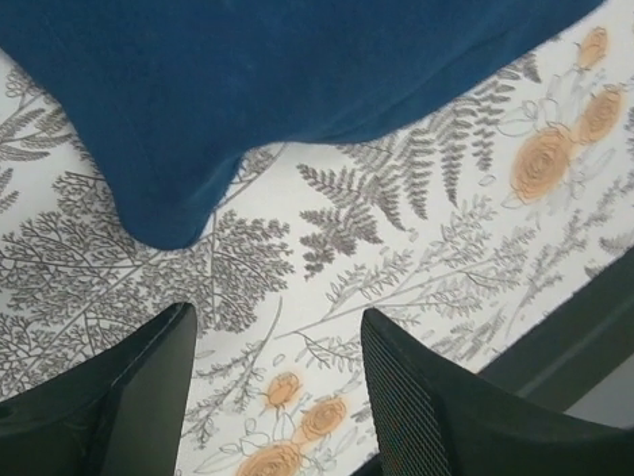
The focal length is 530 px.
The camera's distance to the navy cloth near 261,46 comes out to 6.7 inches.
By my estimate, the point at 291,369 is 10.1 inches from the camera.
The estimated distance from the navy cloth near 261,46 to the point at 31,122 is 3.0 inches.
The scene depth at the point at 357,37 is 7.1 inches.
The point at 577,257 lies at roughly 13.2 inches from the camera.
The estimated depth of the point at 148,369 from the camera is 3.9 inches.
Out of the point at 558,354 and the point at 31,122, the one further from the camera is the point at 558,354.
